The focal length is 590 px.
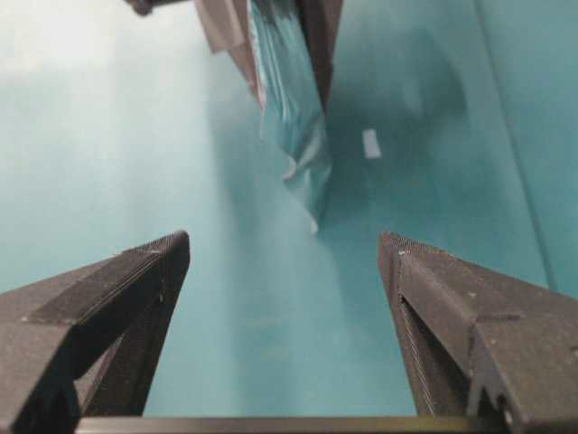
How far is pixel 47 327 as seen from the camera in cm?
8.9

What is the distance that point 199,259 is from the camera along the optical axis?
358 mm

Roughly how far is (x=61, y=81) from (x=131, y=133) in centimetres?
6.3

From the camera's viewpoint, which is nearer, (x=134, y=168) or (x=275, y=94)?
(x=275, y=94)

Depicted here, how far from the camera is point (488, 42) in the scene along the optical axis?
1.270 ft

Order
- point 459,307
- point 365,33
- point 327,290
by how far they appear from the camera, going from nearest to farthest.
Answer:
point 459,307
point 327,290
point 365,33

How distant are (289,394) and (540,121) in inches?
9.06

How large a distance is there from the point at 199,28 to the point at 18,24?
5.01 inches

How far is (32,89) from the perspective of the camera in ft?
1.292

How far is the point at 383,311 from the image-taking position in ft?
1.131

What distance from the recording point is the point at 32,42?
40.3 cm

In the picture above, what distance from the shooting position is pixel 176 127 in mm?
382

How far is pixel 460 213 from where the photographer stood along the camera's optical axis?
0.358m

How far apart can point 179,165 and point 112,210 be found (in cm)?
5.1

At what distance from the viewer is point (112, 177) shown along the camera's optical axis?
14.76 inches

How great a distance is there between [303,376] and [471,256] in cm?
12.2

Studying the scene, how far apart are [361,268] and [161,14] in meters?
0.221

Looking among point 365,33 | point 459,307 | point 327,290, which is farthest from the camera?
point 365,33

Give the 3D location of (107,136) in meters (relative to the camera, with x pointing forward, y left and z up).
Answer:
(0.382, 0.116, 0.058)

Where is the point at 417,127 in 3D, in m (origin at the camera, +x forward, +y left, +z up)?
(0.374, -0.084, 0.063)

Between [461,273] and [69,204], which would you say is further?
[69,204]

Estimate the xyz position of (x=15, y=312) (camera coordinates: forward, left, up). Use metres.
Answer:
(0.095, 0.044, -0.014)
